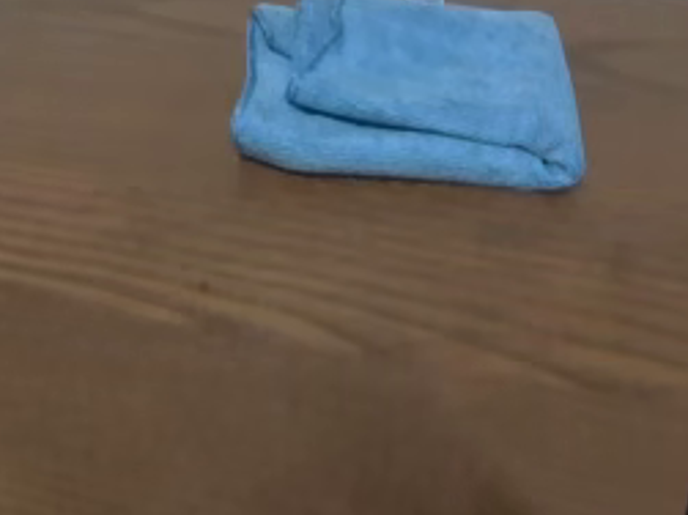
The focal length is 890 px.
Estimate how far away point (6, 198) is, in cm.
39.1
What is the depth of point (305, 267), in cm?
35.8
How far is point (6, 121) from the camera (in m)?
0.44
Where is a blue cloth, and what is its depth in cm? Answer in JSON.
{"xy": [398, 89], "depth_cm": 41.7}
